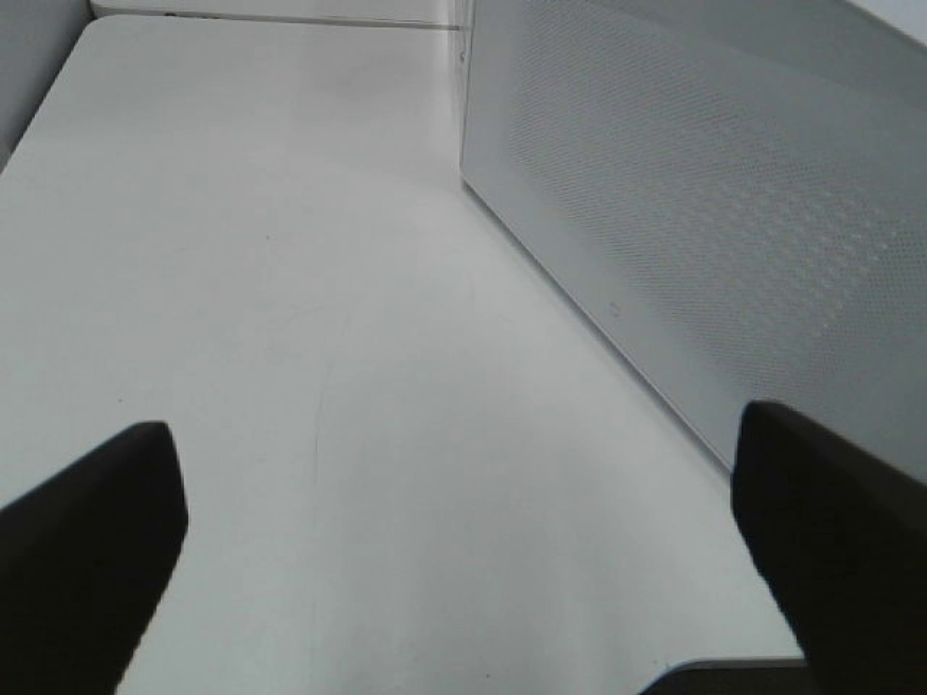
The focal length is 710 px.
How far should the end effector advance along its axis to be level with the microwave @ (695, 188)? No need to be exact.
23 centimetres.
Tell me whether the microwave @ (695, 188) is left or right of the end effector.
Right.
